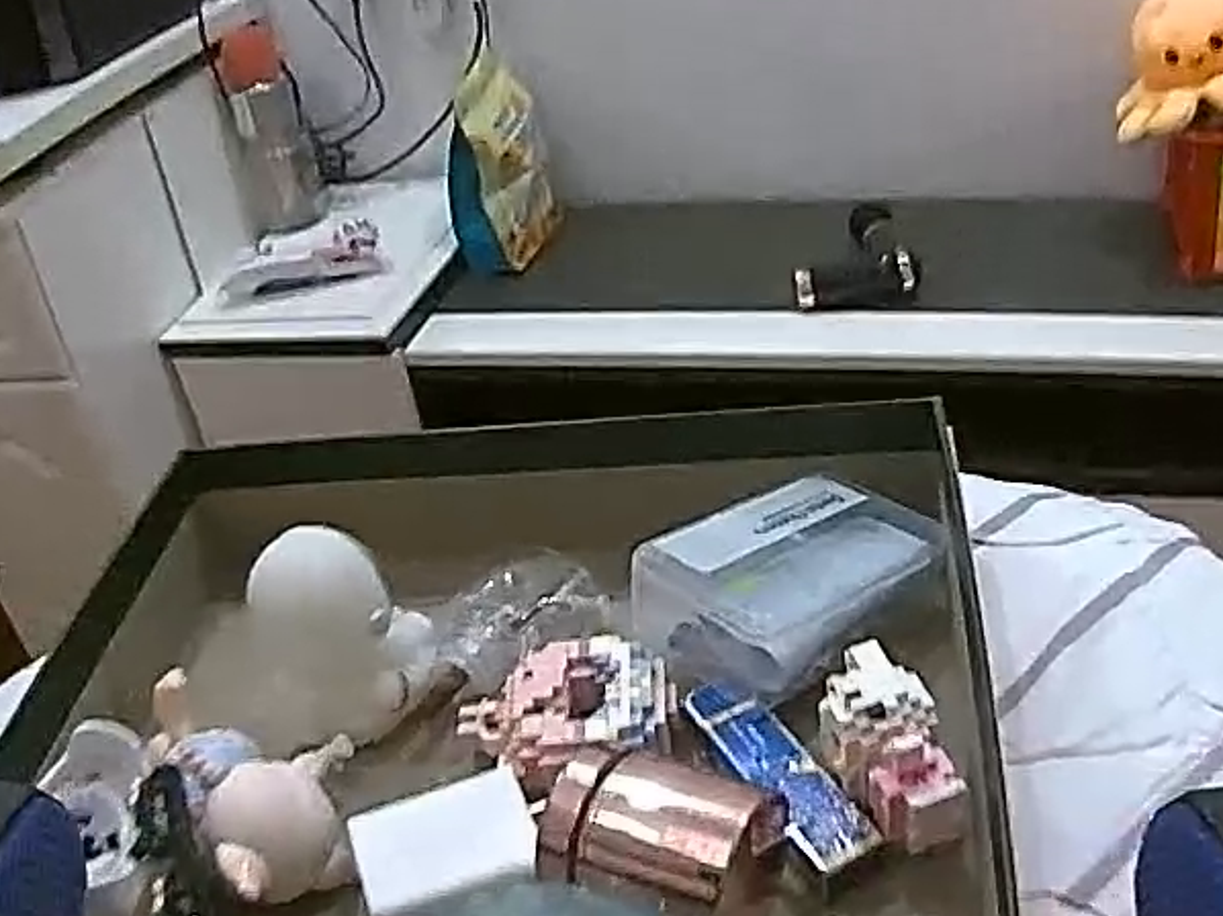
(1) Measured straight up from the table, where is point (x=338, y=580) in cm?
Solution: It's 6.1 cm up.
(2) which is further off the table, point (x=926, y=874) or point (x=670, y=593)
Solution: It's point (x=670, y=593).
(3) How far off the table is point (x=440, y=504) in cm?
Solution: It's 2.6 cm up.
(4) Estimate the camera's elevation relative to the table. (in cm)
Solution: It's 28.2 cm up.
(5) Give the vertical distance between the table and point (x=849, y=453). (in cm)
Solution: Its height is 3.6 cm.
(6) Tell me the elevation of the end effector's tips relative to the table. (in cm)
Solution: The drop is 18.1 cm.
